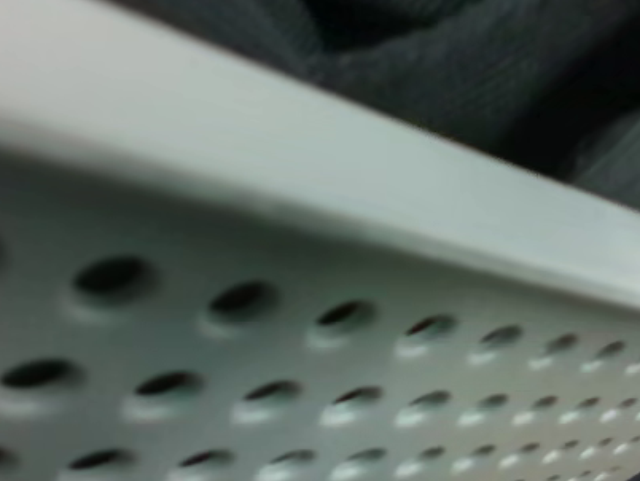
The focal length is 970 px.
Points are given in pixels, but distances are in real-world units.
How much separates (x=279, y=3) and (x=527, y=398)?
0.174 ft

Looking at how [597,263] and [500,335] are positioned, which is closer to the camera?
[597,263]

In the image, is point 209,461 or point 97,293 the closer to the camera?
point 97,293

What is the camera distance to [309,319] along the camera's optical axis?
7.2 centimetres

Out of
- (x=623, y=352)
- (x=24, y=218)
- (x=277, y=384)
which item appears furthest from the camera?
(x=623, y=352)

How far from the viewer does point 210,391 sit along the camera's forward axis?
0.074 metres

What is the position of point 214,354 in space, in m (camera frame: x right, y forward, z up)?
(-0.008, 0.070, -0.008)

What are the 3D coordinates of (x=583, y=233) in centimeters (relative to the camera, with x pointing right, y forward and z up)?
(1.9, 6.9, 0.0)

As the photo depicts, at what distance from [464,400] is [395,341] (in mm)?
20

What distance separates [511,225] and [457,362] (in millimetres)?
30

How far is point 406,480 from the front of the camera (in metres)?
0.110

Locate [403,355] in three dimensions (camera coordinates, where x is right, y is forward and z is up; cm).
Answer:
(0.7, 8.3, -1.0)

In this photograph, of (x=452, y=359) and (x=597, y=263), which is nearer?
(x=597, y=263)

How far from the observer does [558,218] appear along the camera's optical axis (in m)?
0.067

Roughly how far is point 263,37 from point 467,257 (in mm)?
19

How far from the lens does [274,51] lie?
6.3 centimetres

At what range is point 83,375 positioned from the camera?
0.216 ft

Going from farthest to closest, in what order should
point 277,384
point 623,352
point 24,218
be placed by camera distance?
point 623,352
point 277,384
point 24,218

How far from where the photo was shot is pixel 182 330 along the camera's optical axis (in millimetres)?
66

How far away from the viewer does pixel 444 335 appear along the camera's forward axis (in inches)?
3.29

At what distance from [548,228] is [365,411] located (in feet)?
0.104

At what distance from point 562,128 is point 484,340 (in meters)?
0.025

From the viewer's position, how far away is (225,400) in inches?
3.01
